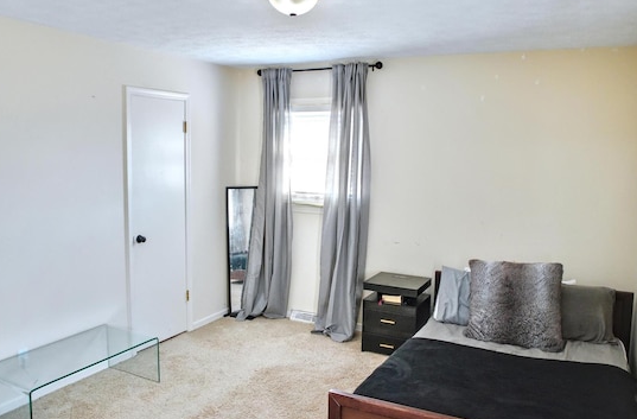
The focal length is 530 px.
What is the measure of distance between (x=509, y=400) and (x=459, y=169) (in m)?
2.17

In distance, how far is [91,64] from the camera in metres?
3.73

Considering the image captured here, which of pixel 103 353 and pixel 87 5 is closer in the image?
pixel 87 5

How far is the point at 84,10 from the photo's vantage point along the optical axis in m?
2.98

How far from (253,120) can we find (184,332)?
2.10 m

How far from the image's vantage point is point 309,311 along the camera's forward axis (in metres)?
5.13

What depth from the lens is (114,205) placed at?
3.98 m

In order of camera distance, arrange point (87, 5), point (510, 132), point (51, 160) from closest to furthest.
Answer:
1. point (87, 5)
2. point (51, 160)
3. point (510, 132)

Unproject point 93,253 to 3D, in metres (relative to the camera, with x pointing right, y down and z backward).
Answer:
(-1.63, 0.32, -3.84)

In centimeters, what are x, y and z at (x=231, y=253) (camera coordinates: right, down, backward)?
(-85, 43, -521)

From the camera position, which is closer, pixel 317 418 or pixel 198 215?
pixel 317 418

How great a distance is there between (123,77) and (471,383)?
125 inches

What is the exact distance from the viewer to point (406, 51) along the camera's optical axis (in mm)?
4153

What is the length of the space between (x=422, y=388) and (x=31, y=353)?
97.5 inches

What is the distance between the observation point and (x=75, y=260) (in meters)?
3.70

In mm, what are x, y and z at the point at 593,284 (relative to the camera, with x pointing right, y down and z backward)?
(2015, 547, -3982)

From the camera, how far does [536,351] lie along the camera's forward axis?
330 centimetres

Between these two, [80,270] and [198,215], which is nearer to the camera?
[80,270]

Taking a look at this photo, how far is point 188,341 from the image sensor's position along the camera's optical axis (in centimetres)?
455

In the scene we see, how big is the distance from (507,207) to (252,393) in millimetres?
2370

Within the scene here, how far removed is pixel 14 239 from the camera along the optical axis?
330 centimetres

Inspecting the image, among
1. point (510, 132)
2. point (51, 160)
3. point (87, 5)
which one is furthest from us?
point (510, 132)

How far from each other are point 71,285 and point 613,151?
3.95 m
